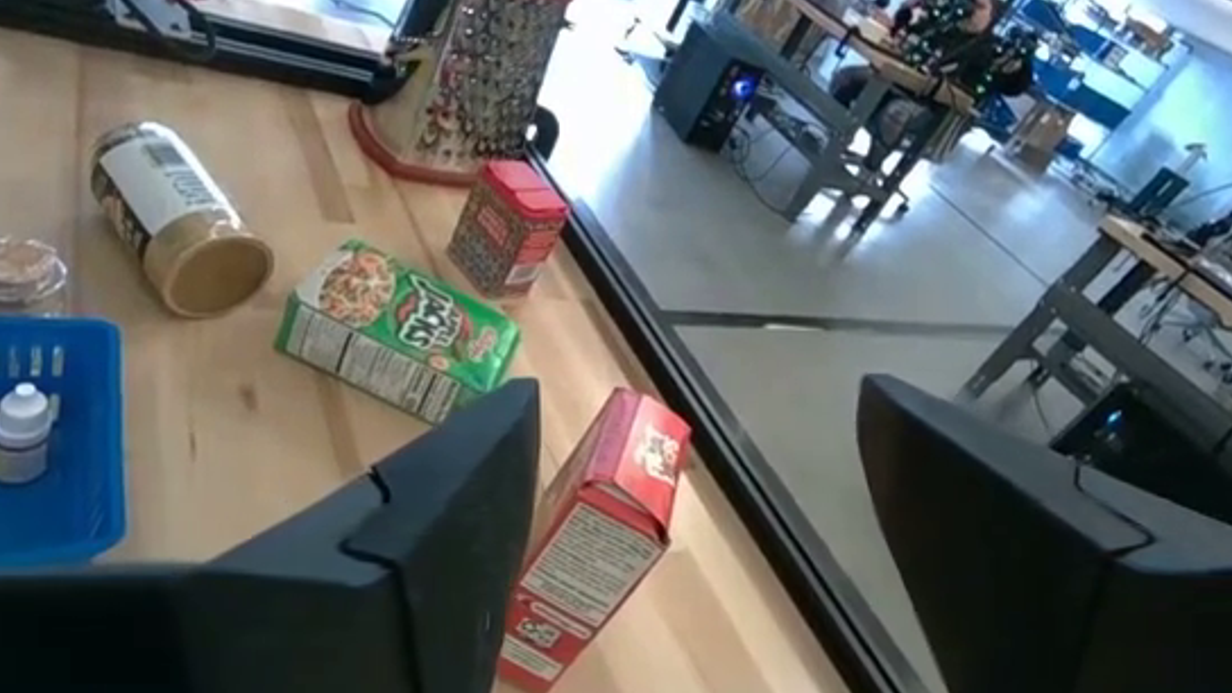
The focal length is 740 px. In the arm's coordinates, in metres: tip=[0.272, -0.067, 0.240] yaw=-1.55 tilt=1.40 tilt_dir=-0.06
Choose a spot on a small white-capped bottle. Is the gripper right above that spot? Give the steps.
Small white-capped bottle: at (23, 411)
Where the gripper would land: below the picture
Error right in the picture ≈ -0.186 m
Error up in the picture ≈ 0.135 m
Picture right, in the arm's axes = (cos(yaw), sin(yaw)) = (cos(-1.55), sin(-1.55)) = (0.021, -1.000)
Picture up, in the arm's axes = (-sin(yaw), cos(yaw)) = (1.000, 0.021)
Move = error right × picture right + error up × picture up = -0.186 × (0.021, -1.000) + 0.135 × (1.000, 0.021) = (0.131, 0.189) m
Goal = tip + move = (0.272, -0.067) + (0.131, 0.189) = (0.403, 0.122) m
Distance to move = √(0.131² + 0.189²) = 0.230 m
Lined up (within 0.02 m)? 0.230 ≥ 0.02, so no
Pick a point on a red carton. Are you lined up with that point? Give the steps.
Red carton: at (601, 524)
Where the gripper would land: below the picture
Error right in the picture ≈ 0.034 m
Error up in the picture ≈ 0.109 m
Picture right, in the arm's axes = (cos(yaw), sin(yaw)) = (cos(-1.55), sin(-1.55)) = (0.021, -1.000)
Picture up, in the arm's axes = (-sin(yaw), cos(yaw)) = (1.000, 0.021)
Move = error right × picture right + error up × picture up = 0.034 × (0.021, -1.000) + 0.109 × (1.000, 0.021) = (0.110, -0.032) m
Goal = tip + move = (0.272, -0.067) + (0.110, -0.032) = (0.382, -0.099) m
Distance to move = √(0.110² + (-0.032)²) = 0.115 m
Lined up (within 0.02 m)? 0.115 ≥ 0.02, so no
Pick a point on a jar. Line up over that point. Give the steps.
Jar: at (7, 272)
Where the gripper would land: below the picture
Error right in the picture ≈ -0.226 m
Error up in the picture ≈ 0.187 m
Picture right, in the arm's axes = (cos(yaw), sin(yaw)) = (cos(-1.55), sin(-1.55)) = (0.021, -1.000)
Picture up, in the arm's axes = (-sin(yaw), cos(yaw)) = (1.000, 0.021)
Move = error right × picture right + error up × picture up = -0.226 × (0.021, -1.000) + 0.187 × (1.000, 0.021) = (0.182, 0.230) m
Goal = tip + move = (0.272, -0.067) + (0.182, 0.230) = (0.454, 0.163) m
Distance to move = √(0.182² + 0.230²) = 0.293 m
Already lined up (within 0.02 m)? 0.293 ≥ 0.02, so no
